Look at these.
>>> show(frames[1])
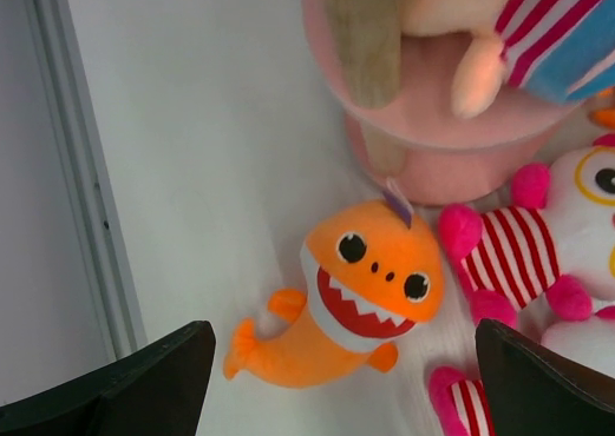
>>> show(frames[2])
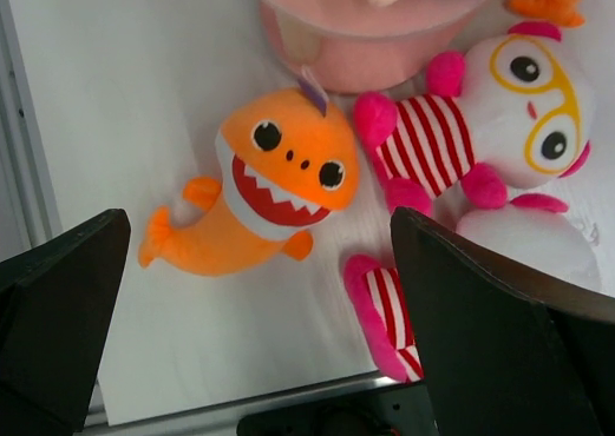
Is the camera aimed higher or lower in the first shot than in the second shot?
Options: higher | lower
higher
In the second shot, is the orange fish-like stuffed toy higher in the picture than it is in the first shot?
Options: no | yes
yes
